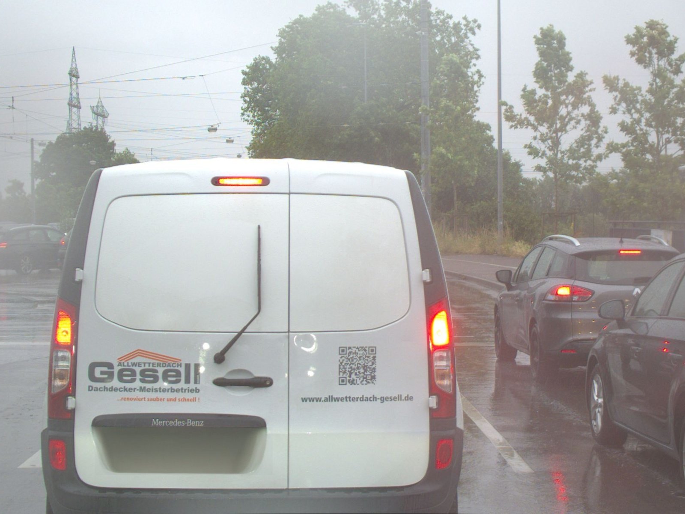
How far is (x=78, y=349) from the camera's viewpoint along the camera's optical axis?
19.0 ft

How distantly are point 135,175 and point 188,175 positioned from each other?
8.4 inches

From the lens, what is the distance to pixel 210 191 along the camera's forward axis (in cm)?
581

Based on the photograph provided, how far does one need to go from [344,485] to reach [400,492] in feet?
0.74

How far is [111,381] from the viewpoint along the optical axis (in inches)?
227

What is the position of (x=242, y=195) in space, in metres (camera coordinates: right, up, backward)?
(-0.43, 0.26, -6.30)

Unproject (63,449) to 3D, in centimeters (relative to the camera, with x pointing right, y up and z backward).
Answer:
(-110, -75, -578)

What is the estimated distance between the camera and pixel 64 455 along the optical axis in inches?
227

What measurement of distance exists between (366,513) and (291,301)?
2.86 ft

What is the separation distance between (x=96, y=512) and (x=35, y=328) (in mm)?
754

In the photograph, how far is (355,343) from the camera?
5776 millimetres

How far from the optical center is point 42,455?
5.77 meters

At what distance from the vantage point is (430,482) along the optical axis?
5772mm

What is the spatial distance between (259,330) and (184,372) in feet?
1.11

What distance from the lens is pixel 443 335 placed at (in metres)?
6.58

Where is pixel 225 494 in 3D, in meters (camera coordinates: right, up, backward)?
(-0.46, -0.92, -5.74)

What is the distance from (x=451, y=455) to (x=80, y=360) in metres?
1.51

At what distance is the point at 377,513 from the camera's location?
5714 millimetres
